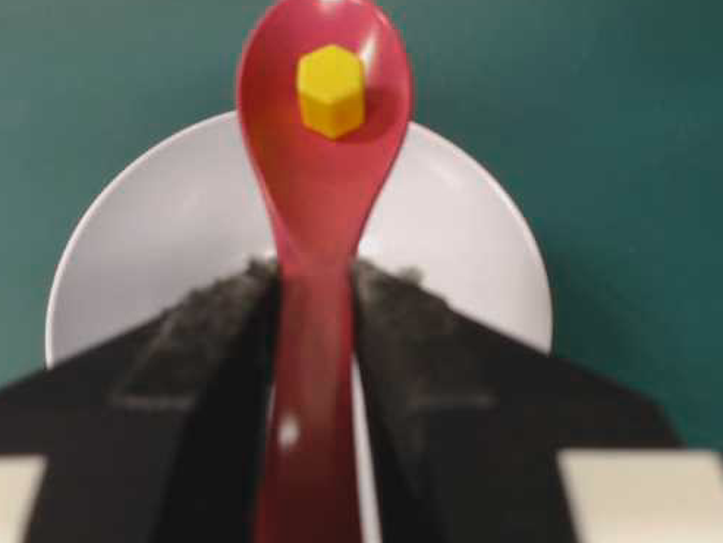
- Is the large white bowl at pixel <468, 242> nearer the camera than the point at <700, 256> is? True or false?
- True
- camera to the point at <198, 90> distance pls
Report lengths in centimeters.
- Somewhere near 42.0 cm.
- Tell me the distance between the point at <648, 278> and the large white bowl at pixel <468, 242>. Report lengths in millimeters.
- I'd say 89 mm.
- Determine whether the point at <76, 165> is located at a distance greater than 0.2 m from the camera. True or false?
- True
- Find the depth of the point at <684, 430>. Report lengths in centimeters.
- 34.1 cm, roughly.
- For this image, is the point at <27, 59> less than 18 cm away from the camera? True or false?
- False
